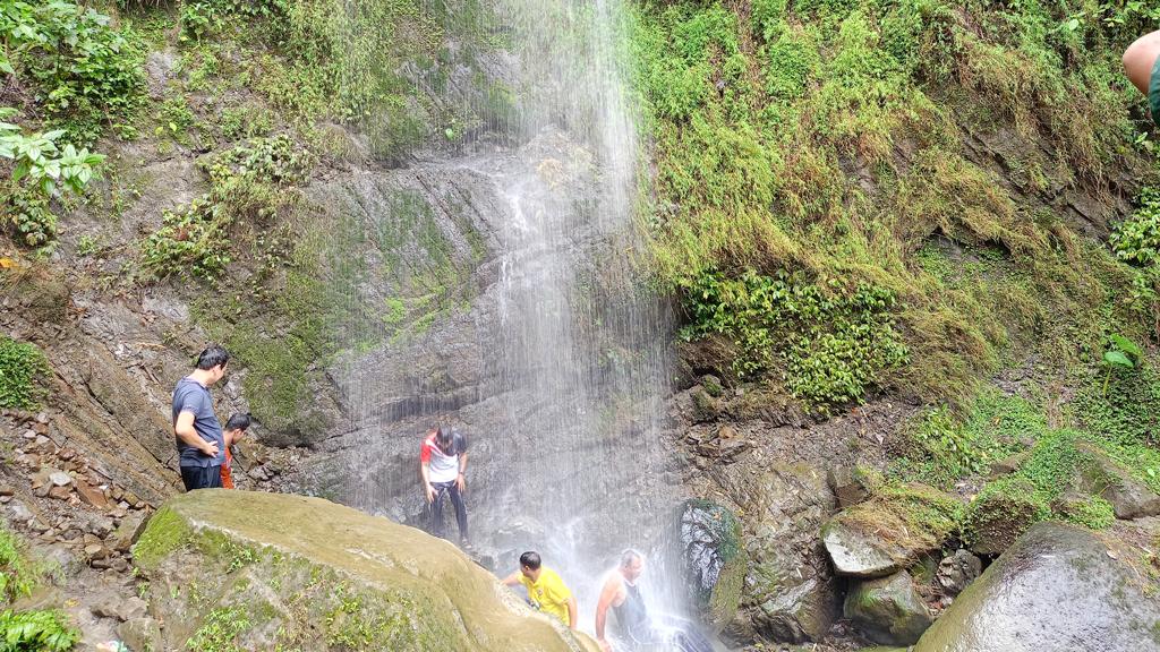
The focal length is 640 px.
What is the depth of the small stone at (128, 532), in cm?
426.6
